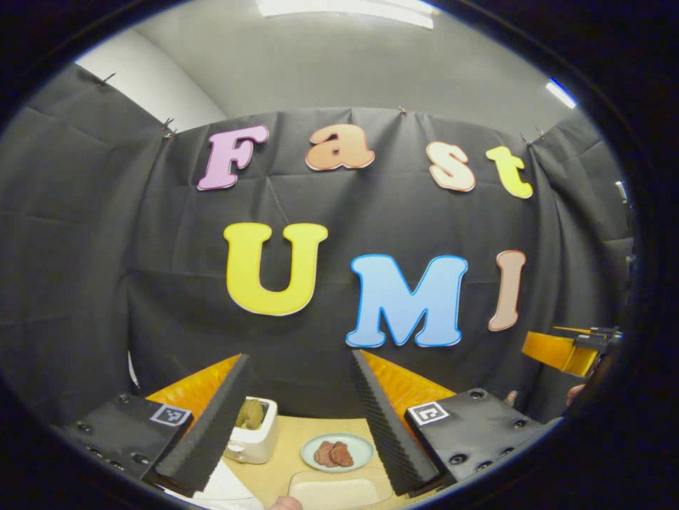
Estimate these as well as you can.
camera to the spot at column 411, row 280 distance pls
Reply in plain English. Roughly 661 mm from the viewpoint.
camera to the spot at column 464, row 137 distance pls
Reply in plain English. Roughly 721 mm from the viewpoint.
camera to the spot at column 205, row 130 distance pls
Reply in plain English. Roughly 824 mm from the viewpoint.
